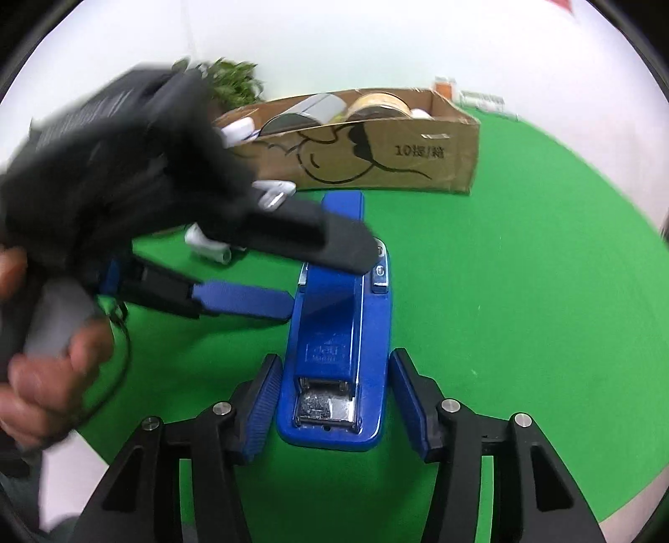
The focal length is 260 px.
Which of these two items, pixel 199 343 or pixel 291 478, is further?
pixel 199 343

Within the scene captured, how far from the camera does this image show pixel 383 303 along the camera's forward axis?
5.32 inches

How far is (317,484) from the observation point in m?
0.100

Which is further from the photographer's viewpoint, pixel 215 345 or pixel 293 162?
pixel 293 162

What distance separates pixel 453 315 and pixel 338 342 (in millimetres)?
83

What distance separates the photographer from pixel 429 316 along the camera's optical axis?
0.504ft

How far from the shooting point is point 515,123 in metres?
0.478

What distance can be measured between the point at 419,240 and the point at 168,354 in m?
0.220

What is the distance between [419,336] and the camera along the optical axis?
0.146 m

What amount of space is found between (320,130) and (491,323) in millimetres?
228

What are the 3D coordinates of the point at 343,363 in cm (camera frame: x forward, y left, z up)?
(10.8, -0.4, -3.3)

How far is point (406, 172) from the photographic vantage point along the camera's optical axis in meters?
0.238

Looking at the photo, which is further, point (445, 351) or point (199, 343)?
point (199, 343)

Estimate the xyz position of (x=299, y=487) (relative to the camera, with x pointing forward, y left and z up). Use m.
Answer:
(0.099, 0.018, -0.101)

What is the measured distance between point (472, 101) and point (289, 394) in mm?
1089

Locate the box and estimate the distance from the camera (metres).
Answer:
[376,154], 0.232 metres

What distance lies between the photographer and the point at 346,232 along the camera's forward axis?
0.096m

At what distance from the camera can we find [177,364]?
0.520 ft
